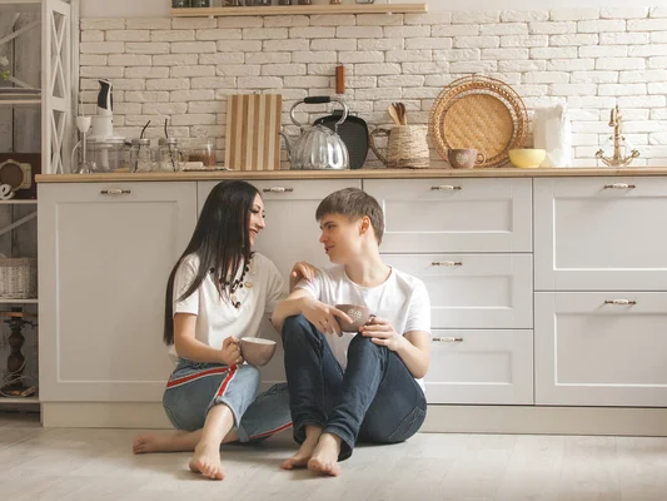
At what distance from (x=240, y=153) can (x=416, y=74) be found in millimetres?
809

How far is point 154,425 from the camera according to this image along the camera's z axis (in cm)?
410

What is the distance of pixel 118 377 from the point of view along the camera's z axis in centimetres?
409

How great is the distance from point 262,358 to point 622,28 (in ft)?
6.93

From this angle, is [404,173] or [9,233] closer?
[404,173]

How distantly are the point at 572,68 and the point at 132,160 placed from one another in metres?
1.89

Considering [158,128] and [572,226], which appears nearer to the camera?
[572,226]

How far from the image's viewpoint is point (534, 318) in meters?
3.90

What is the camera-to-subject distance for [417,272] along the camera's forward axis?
12.9 feet

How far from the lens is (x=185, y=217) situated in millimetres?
4052

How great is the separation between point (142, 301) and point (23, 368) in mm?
809

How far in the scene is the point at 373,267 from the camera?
12.4 ft

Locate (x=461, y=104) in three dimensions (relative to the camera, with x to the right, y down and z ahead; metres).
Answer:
(0.53, -0.61, 4.52)

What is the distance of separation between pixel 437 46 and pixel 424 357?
1.53 metres

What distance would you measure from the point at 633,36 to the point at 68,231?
7.88ft

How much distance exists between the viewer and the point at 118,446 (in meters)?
3.75

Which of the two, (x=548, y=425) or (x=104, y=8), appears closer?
(x=548, y=425)

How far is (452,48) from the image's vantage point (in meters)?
4.54

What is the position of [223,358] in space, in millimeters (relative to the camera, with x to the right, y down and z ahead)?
(-355, 349, 3501)

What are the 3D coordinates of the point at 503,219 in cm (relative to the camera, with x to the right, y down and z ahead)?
(62, -11, 392)

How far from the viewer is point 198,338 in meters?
3.71
